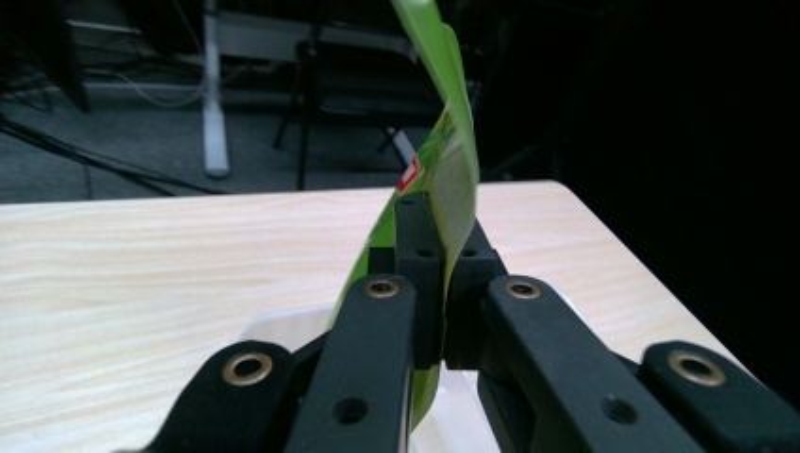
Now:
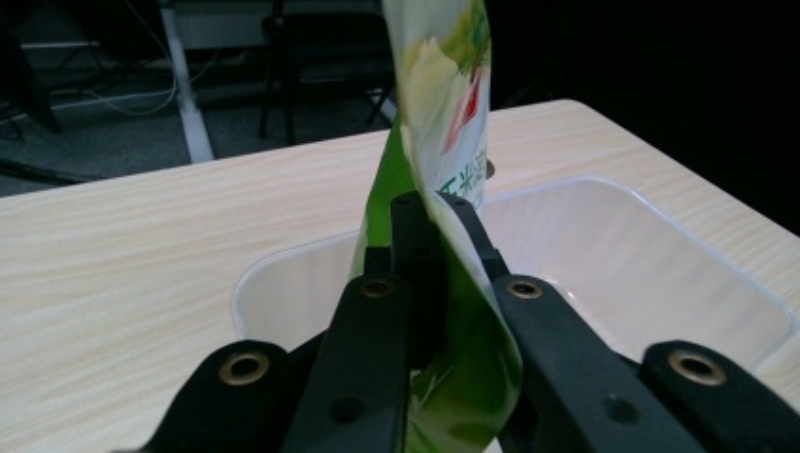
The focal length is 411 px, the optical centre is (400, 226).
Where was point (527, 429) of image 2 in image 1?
on the gripper
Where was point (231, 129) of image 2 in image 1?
[248, 134]
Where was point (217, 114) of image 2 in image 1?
[239, 117]
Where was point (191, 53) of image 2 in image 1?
[225, 58]
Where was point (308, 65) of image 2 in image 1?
[331, 94]
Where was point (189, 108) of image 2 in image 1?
[213, 108]
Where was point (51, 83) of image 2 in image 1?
[88, 62]
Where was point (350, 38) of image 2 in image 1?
[375, 75]
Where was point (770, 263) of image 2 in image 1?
hidden
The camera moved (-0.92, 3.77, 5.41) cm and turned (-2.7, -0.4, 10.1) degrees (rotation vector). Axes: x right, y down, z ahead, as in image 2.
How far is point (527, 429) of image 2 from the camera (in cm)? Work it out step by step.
In image 1: it moves with the camera, so can't triangulate
Estimated depth ≈ 6.5 cm
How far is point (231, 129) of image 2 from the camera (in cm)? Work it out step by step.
In image 1: (248, 134)
Lens distortion: small
Without the rotation = (248, 134) rotated by (2.7, 0.4, -10.1) degrees = (234, 142)
Parallax in y = 142 - 129 = 13 px
Pixels from centre = 142 - 226 = -84 px
Depth = (focal length × move down - pixels from centre × move ahead) / parallax = (411 × 3.77 - (-84) × 5.41) / 13 = (1549.47 - (-454.44)) / 13 = 2003.91 / 13 = 154.1 cm
